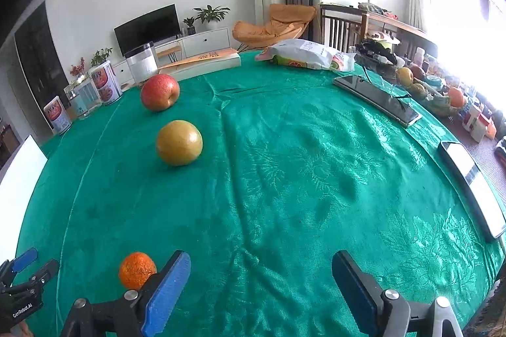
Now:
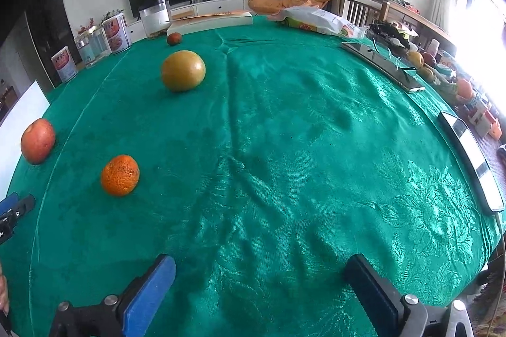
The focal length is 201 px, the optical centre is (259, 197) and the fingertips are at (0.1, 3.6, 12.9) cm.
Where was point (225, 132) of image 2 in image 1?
[233, 218]
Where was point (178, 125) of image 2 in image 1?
[183, 209]
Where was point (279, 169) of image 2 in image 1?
[292, 261]
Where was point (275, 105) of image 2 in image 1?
[279, 179]
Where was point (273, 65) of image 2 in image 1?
[270, 123]
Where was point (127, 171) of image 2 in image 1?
[145, 273]
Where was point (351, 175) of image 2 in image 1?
[359, 250]
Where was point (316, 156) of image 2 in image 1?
[325, 240]
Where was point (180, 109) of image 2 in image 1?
[182, 188]
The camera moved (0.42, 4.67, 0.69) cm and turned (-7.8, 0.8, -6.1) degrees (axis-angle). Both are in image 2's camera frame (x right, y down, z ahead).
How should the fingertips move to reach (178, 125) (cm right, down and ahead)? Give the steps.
Match in image 1: (183, 209)
Lens distortion: too large to triangulate
Depth by eye: about 16.4 cm
Right of the camera: about -7.4 cm
Down from the camera: about -6.6 cm
Offset = (right, down, depth) - fingertips = (-7.4, -6.6, 16.4) - (0.1, 3.6, 12.9) = (-7.5, -10.2, 3.5) cm
Would the fingertips close on that exact spot? no
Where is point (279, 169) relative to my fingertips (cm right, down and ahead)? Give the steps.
Match in image 1: (292, 261)
Lens distortion: small
With the camera's turn undone = (292, 261) rotated by (7.8, -0.8, 6.1) degrees = (283, 235)
Disparity in y = 235 - 169 = 66 px
Pixels from centre = 235 - 197 = 38 px
Depth = (focal length * move down - pixels from centre * move ahead) / disparity = (201 * 4.67 - 38 * 0.69) / 66 = (938.67 - 26.22) / 66 = 912.45 / 66 = 13.8 cm
Right of the camera = (x - centre x) * depth / focal length = (279 - 259) * 13.8 / 201 = 1.4 cm
Down from the camera = (y - centre y) * depth / focal length = (169 - 197) * 13.8 / 201 = -1.9 cm
Offset = (right, down, depth) - fingertips = (1.4, -1.9, 13.8) - (0.1, 3.6, 12.9) = (1.3, -5.5, 0.9) cm
Would the fingertips close on that exact spot? no
